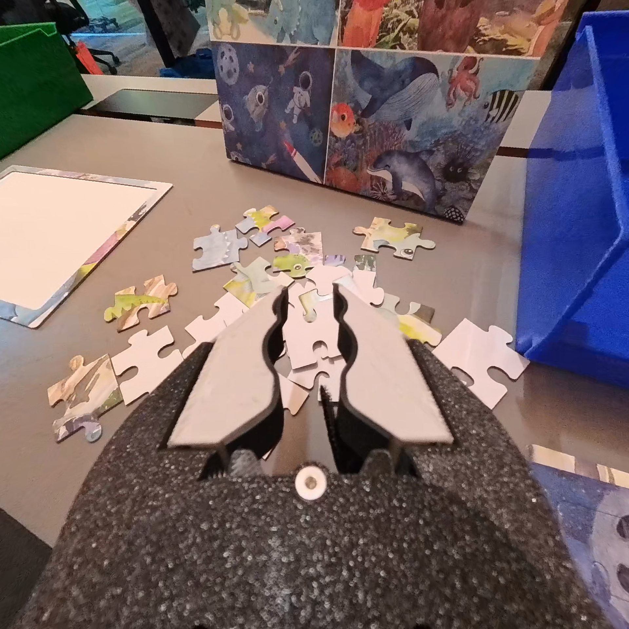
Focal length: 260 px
Query: the depth at pixel <562, 62>? Report lengths in inches.
Result: 48.8
Query: Please estimate how far pixel <132, 353> lies from pixel <47, 497>. Report lengths in inches.
Result: 3.8
Query: What's the z-distance of pixel <260, 179> from the camera? Report lengths in inches.
Result: 12.7
Query: Pixel <352, 15> and pixel <47, 497>: which one is nearer to the camera?
Result: pixel <47, 497>
Query: Say which is more distant from the camera: pixel <132, 353> or pixel <282, 473>.
Result: pixel <132, 353>
